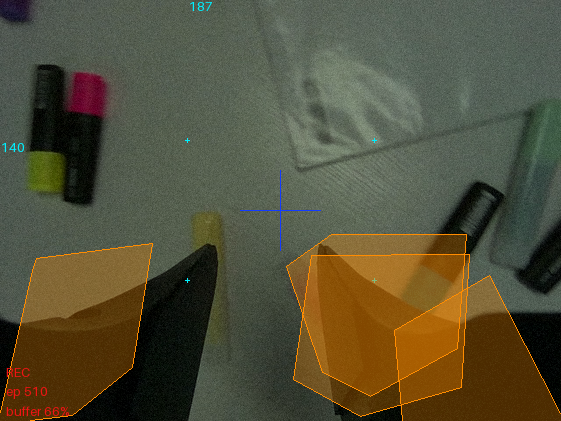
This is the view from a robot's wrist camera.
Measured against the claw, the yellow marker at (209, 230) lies left.
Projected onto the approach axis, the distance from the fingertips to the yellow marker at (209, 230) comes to 2.9 inches.
